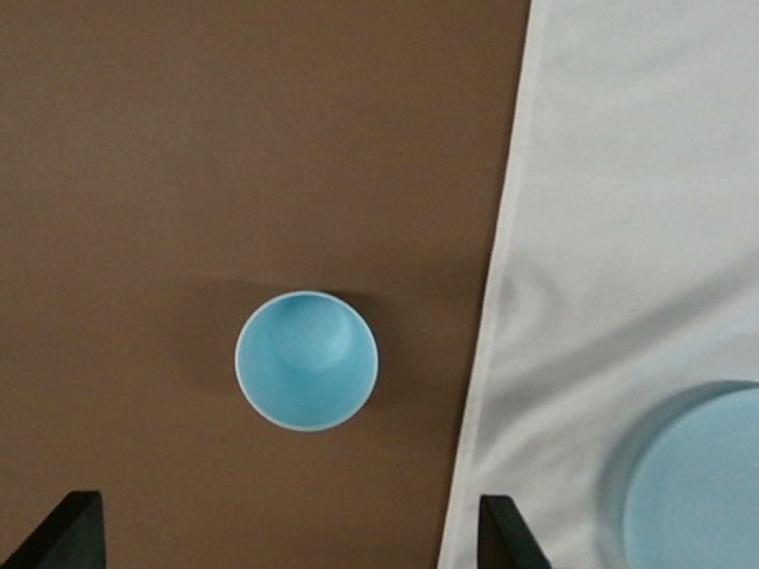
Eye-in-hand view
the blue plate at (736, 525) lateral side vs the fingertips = right
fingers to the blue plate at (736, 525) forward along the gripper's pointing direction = 263 mm
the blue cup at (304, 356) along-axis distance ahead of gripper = 259 mm
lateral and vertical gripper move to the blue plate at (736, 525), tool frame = right: 291 mm, down: 124 mm
